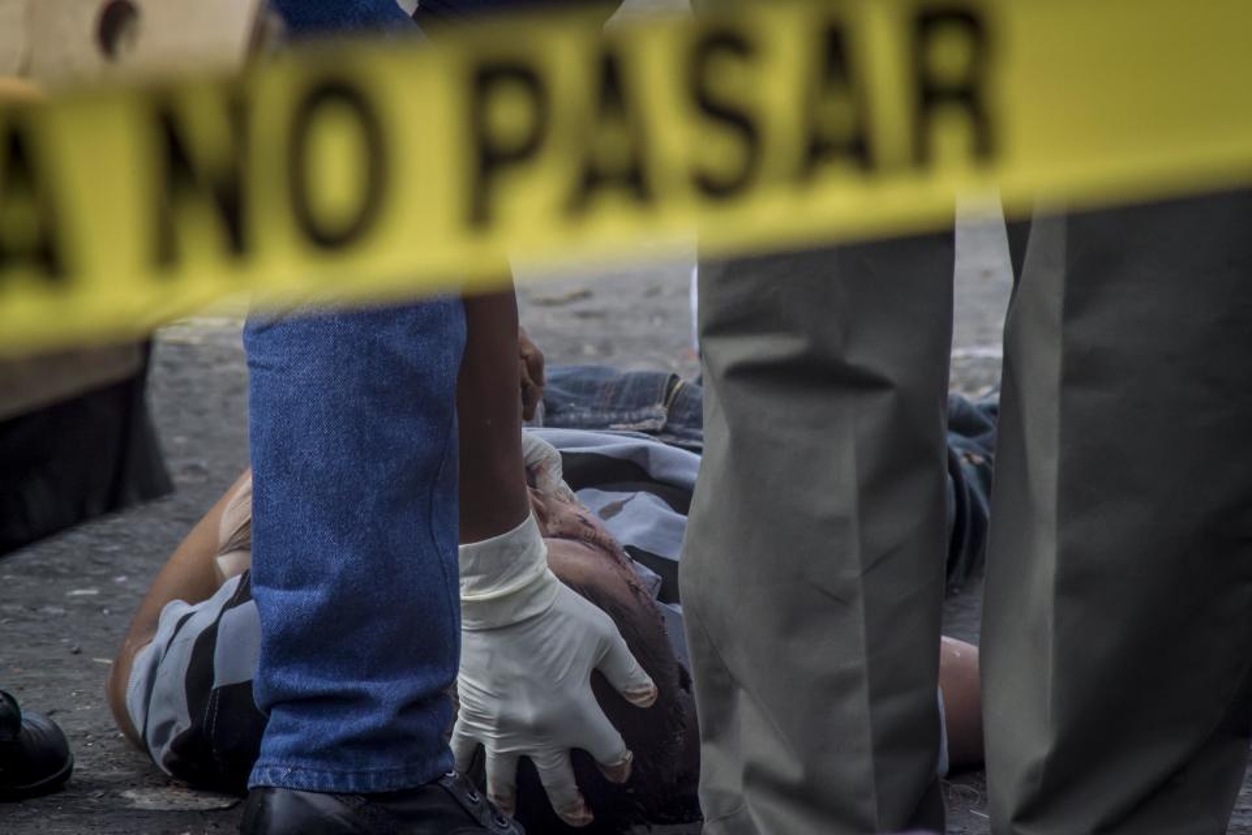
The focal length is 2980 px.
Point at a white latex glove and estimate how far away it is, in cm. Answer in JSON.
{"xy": [536, 673], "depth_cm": 209.8}
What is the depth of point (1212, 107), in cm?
156.5
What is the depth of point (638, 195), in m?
1.484
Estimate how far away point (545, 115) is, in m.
1.457
